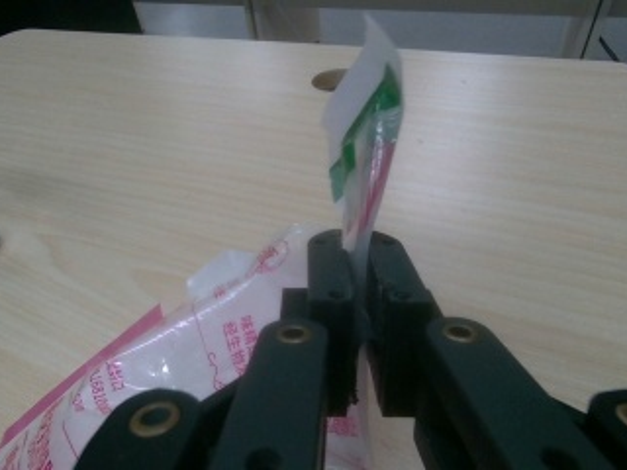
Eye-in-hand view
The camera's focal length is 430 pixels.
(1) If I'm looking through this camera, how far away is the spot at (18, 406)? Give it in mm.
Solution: 189
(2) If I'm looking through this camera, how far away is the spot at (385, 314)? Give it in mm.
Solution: 75
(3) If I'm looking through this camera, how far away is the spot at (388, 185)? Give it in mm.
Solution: 278
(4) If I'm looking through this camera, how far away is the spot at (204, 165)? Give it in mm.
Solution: 314
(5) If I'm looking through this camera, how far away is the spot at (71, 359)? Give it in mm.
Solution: 205
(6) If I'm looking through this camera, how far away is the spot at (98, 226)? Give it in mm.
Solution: 275
